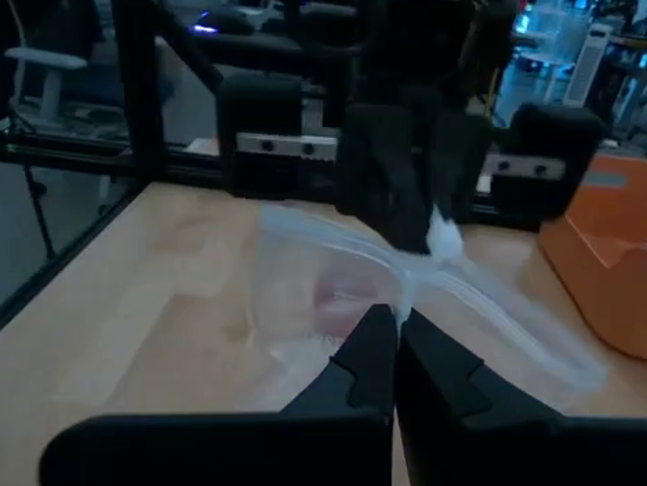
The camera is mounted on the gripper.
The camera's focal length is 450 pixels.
Q: Could you estimate how far the surface at (204, 250) is from the camera? Tell me briefly.
A: The camera is 514 mm from the surface at (204, 250).
Q: Which object lies further away from the lens, the surface at (626, 119) or the surface at (188, 269)? Tell me briefly.
A: The surface at (626, 119), I'd say.
Q: The surface at (559, 173) closer than the surface at (122, 352)? (Y/N)
A: Y
